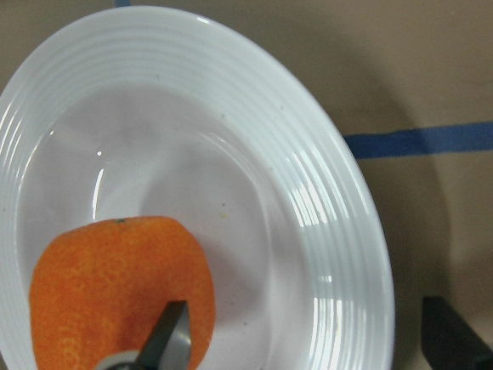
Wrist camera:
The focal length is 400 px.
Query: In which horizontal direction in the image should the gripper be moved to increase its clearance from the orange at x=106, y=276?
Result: right
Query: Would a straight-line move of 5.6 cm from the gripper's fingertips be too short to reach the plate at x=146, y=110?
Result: yep
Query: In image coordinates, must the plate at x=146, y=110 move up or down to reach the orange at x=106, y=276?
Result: down
